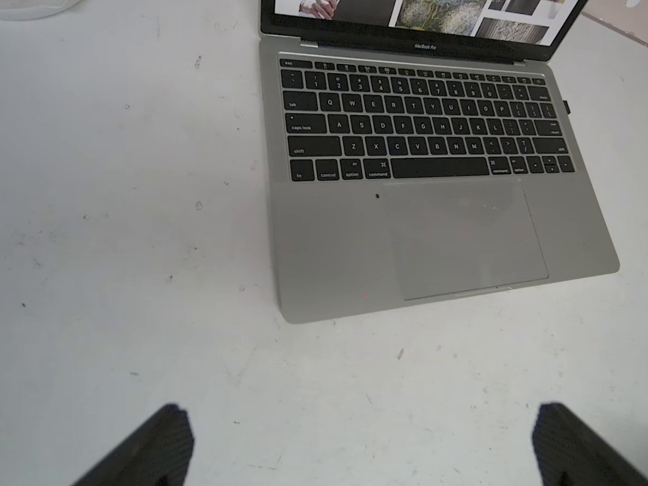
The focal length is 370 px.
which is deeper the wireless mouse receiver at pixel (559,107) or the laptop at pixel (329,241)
wireless mouse receiver

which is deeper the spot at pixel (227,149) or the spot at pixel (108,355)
spot at pixel (227,149)

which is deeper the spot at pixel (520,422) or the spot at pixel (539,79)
spot at pixel (539,79)

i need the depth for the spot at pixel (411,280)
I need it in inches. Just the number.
10.8

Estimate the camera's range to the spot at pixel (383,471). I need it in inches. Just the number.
9.6

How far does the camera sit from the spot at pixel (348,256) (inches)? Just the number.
10.6

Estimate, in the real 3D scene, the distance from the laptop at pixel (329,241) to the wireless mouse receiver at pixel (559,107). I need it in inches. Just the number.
11.2

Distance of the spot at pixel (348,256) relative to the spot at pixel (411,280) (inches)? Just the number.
2.0

